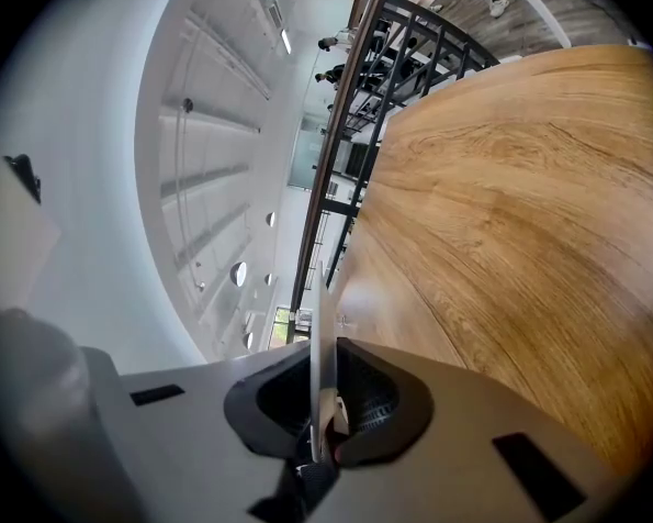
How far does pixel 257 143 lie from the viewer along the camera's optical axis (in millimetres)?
3912

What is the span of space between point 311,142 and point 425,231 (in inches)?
218.00

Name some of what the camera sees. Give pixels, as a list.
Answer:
- railing [356, 148]

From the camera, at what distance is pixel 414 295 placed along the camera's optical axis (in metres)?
0.27

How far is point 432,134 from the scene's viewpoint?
10.04 inches

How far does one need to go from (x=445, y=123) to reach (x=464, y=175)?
143 millimetres

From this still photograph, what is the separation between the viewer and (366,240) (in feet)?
1.82

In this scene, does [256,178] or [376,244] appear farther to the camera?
[256,178]

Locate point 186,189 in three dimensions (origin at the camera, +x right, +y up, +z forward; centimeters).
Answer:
(-243.6, 123.5, 225.9)

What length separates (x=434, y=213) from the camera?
0.25 metres

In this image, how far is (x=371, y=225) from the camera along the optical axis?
20.71 inches

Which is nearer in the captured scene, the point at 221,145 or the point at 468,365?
the point at 468,365

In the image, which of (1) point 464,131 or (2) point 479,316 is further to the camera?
(1) point 464,131

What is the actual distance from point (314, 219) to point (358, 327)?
52.5 cm

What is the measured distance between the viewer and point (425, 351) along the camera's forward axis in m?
0.21

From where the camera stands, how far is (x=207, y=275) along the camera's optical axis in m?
3.30

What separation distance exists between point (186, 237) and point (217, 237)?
3.328ft

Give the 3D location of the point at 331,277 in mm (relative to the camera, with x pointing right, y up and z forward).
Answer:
(33, -98, 1020)
